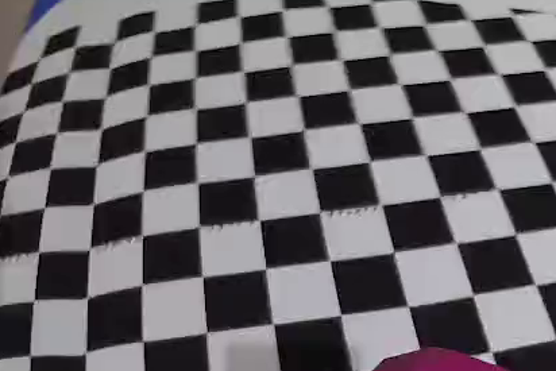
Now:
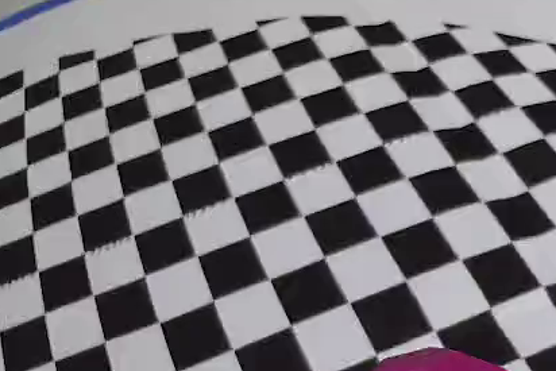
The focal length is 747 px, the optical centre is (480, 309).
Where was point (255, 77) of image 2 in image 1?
[516, 67]
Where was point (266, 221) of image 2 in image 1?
[534, 224]
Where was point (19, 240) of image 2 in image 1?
[231, 182]
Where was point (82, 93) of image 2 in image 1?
[313, 38]
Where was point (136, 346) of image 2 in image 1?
[379, 331]
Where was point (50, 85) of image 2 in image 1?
[272, 21]
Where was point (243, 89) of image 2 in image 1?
[504, 77]
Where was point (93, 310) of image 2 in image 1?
[326, 281]
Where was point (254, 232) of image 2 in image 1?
[521, 233]
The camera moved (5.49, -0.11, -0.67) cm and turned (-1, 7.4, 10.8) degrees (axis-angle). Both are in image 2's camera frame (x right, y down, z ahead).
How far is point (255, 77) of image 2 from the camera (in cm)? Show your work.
Same point in image 1: (516, 67)
Lens distortion: too large to triangulate
Estimated depth: about 29.0 cm
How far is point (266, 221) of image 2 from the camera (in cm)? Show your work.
Same point in image 1: (534, 224)
Lens distortion: too large to triangulate
Estimated depth: about 24.7 cm
